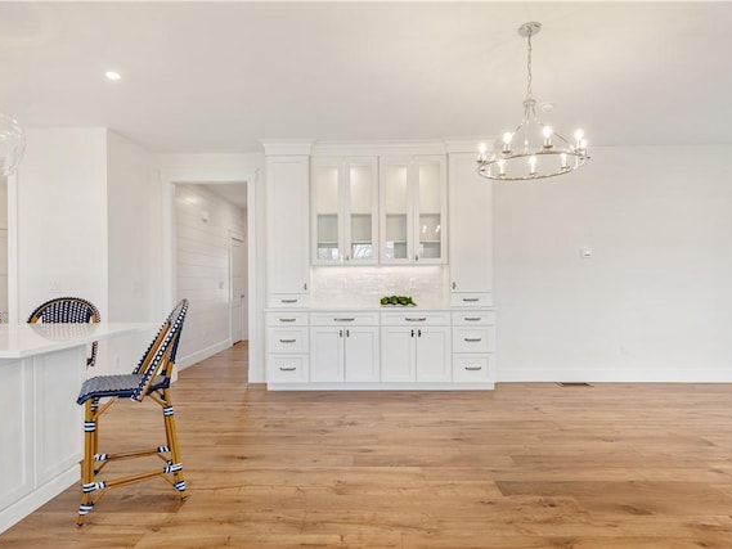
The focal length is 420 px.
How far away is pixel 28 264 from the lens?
13.3 ft

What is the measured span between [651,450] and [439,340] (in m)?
1.98

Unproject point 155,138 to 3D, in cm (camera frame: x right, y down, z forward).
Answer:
(-223, -144, 439)

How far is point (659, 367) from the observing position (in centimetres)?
486

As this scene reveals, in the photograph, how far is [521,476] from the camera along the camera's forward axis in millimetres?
2517

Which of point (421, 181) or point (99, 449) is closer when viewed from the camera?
point (99, 449)

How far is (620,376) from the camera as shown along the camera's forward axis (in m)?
4.86

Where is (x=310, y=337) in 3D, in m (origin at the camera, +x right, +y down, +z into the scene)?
(-0.59, 0.66, 4.43)

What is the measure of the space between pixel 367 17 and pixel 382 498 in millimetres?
2668

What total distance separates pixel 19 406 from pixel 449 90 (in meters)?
3.42

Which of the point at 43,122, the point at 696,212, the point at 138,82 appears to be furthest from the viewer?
the point at 696,212

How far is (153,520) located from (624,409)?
150 inches

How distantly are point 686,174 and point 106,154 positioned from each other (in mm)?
6278

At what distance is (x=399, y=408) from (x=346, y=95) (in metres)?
2.74

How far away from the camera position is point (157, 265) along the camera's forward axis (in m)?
4.94

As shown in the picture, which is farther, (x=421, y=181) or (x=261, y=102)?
(x=421, y=181)

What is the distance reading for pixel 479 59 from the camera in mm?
2878

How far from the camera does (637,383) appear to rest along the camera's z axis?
15.6 ft

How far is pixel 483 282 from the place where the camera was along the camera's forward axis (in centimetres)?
456

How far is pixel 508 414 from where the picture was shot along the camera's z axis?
367 centimetres

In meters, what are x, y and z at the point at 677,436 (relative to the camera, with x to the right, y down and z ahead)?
(2.32, 1.21, 3.18)

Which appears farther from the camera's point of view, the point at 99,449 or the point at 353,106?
the point at 353,106

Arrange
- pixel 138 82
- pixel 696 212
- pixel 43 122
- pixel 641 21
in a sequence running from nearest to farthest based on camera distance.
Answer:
pixel 641 21 → pixel 138 82 → pixel 43 122 → pixel 696 212
